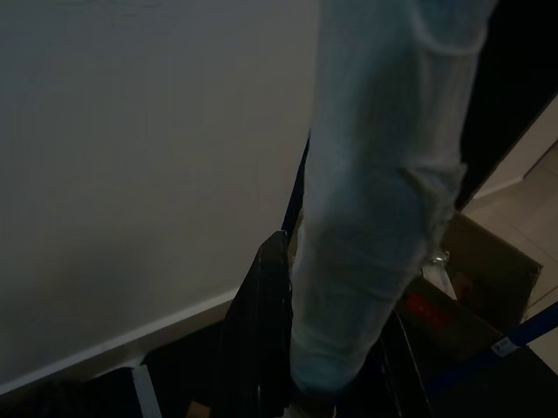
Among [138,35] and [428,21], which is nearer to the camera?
[428,21]

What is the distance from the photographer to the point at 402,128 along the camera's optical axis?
5.5cm

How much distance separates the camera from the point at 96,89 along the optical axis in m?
0.310

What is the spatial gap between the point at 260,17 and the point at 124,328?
0.533 metres

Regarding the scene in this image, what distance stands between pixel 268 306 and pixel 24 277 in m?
0.460

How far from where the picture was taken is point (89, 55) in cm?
28.8

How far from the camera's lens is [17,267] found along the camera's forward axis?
0.404 meters

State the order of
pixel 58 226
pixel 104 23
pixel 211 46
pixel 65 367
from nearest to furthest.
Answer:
pixel 104 23 < pixel 211 46 < pixel 58 226 < pixel 65 367

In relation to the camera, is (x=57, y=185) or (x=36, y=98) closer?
(x=36, y=98)

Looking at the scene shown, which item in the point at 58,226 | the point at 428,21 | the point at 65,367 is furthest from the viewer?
the point at 65,367

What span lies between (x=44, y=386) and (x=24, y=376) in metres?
0.036

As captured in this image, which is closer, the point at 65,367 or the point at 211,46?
the point at 211,46

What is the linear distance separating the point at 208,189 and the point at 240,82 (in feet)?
0.501

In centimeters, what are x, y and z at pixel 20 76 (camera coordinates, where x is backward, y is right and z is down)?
(-27.4, -19.9, -10.5)

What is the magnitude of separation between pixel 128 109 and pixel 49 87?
0.066 metres

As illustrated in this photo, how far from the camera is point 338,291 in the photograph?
62 mm

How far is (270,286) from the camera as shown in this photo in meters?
0.074

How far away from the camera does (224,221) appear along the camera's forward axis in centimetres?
53.6

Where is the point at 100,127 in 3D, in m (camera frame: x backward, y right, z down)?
(-0.337, -0.169, -0.080)

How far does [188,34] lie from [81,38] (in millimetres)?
86

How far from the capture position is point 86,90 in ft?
1.003

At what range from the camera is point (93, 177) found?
1.221 ft

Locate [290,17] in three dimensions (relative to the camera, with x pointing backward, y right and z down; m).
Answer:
(-0.354, 0.012, -0.195)
